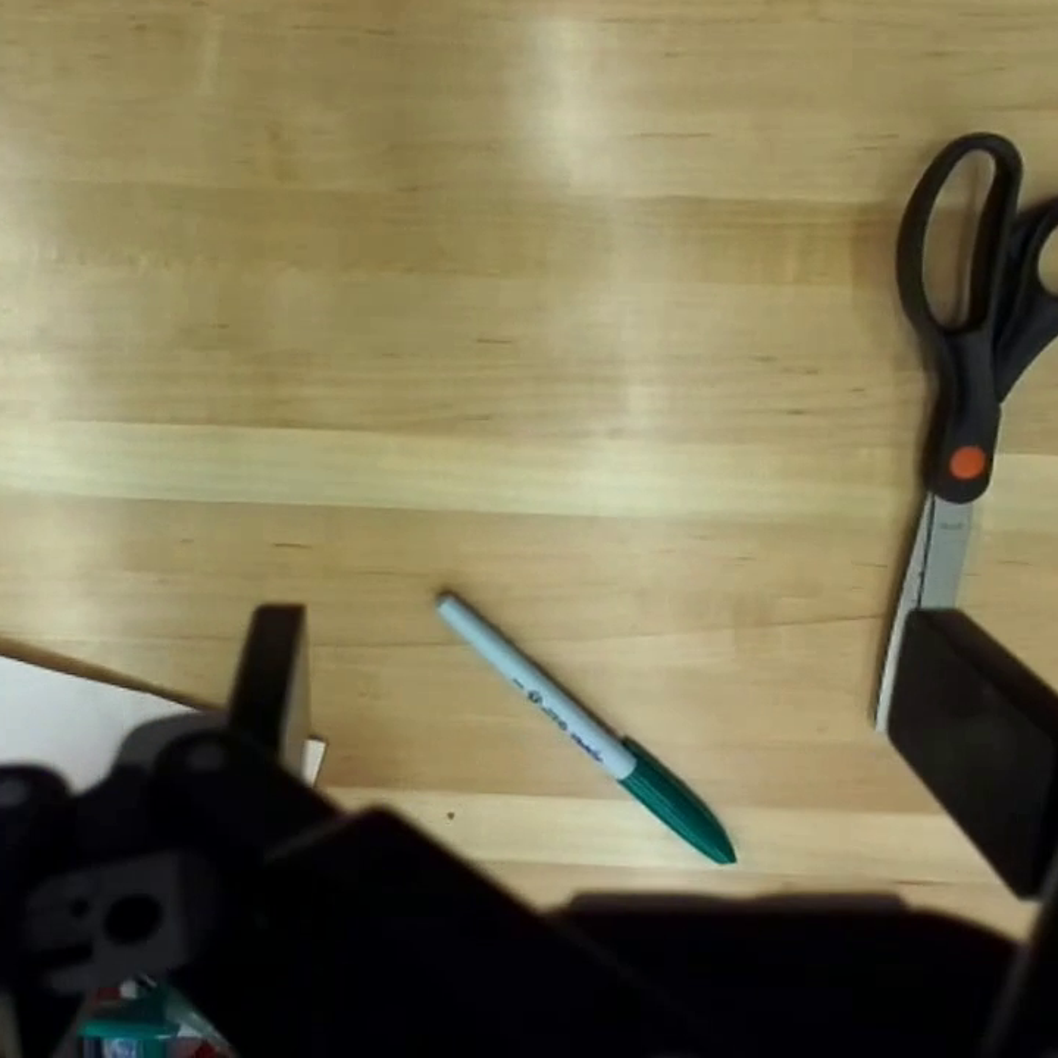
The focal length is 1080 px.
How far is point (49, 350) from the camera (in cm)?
36.6
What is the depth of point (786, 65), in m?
0.337
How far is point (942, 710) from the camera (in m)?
0.147
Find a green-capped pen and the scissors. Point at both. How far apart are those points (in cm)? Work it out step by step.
Green-capped pen: pixel (553, 706), depth ≈ 37.6 cm
Scissors: pixel (964, 397), depth ≈ 34.3 cm
Gap across the image ≈ 16.3 cm
Depth gap = 37.6 − 34.3 = 3.3 cm
Total distance = √(gap across the image² + depth gap²) = √(16.3² + 3.3²) = 16.6 cm
